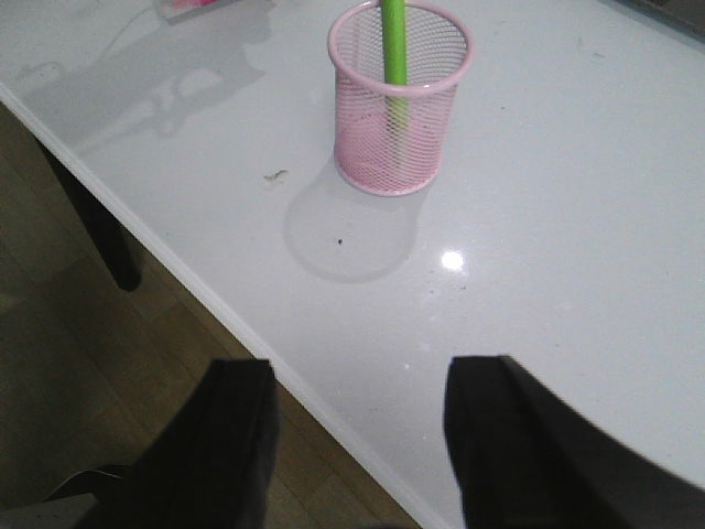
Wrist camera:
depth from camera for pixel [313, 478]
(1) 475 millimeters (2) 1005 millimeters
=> 2
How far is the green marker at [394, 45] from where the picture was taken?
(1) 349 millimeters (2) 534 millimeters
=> 1
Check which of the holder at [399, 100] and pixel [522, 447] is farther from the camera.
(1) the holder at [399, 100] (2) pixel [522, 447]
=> 1
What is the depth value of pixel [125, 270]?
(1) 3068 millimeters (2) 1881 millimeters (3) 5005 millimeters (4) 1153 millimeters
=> 4
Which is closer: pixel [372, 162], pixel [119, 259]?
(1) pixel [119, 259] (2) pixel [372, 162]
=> 2
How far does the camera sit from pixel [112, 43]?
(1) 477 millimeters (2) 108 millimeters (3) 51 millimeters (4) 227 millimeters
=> 1
